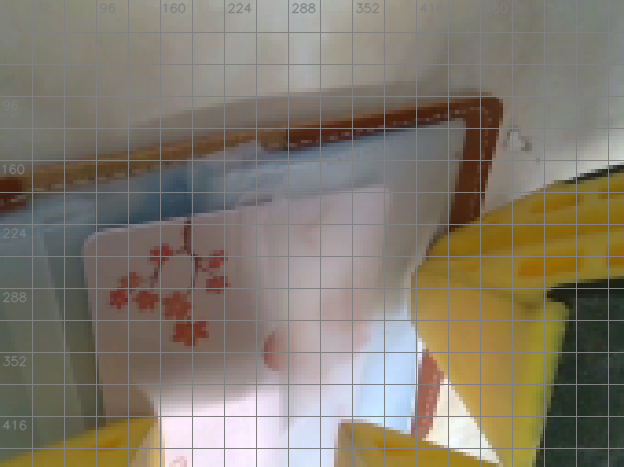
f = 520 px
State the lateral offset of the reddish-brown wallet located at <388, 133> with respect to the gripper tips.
right by 26 millimeters
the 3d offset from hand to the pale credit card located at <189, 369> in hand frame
left by 11 millimeters, up by 10 millimeters and forward by 8 millimeters
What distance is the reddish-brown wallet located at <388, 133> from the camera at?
101 millimeters
